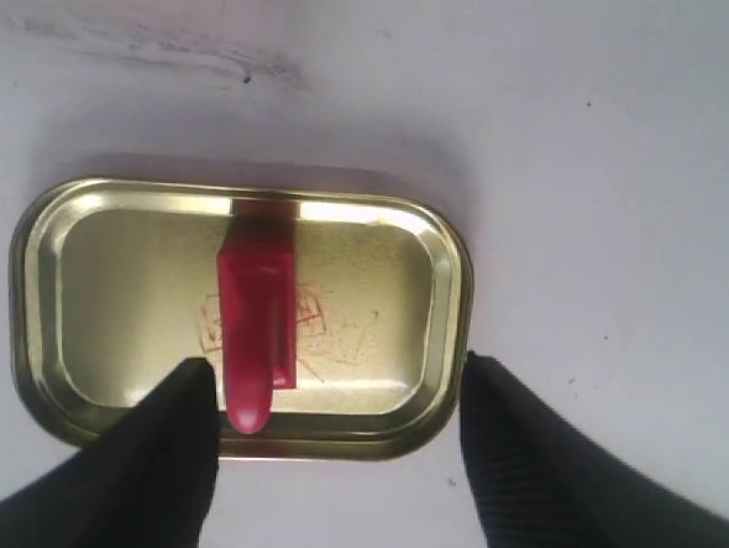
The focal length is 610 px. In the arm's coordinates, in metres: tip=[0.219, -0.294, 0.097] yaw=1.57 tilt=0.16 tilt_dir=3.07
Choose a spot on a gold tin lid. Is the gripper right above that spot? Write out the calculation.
Gold tin lid: at (113, 260)
Spot straight below the gripper: (334, 294)
Offset right in the image ≈ -0.067 m
Offset up in the image ≈ 0.012 m
Image right, in the arm's axes = (cos(yaw), sin(yaw)) = (cos(1.57), sin(1.57)) = (0.001, 1.000)
Image up, in the arm's axes = (-sin(yaw), cos(yaw)) = (-1.000, 0.001)
Move = offset right * image right + offset up * image up = -0.067 * (0.001, 1.000) + 0.012 * (-1.000, 0.001) = (-0.012, -0.067) m
Goal = tip + move = (0.219, -0.294) + (-0.012, -0.067) = (0.207, -0.361) m
Length of the move = sqrt((-0.012)^2 + (-0.067)^2) = 0.068 m
Lined up (within 0.02 m)? 0.068 >= 0.02, so no
